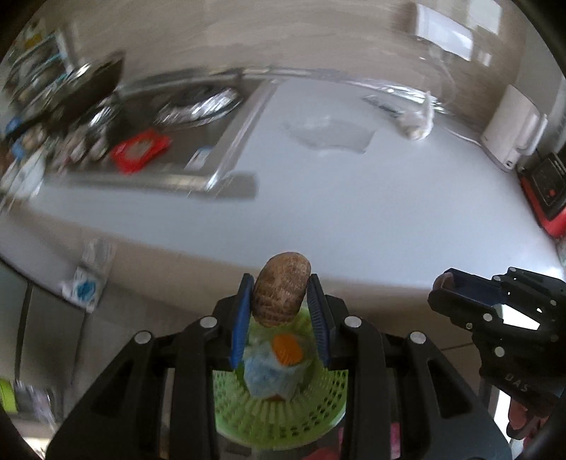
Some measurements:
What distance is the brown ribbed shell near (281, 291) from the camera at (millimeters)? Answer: Estimated at 101mm.
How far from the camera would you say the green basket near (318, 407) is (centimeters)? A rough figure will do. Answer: Maybe 31cm.
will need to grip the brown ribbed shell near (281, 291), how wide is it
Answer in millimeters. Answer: That'd be about 25mm.
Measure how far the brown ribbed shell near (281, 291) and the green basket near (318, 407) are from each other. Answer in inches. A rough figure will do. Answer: Estimated: 15in.
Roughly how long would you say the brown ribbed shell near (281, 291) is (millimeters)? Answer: Probably 41mm.
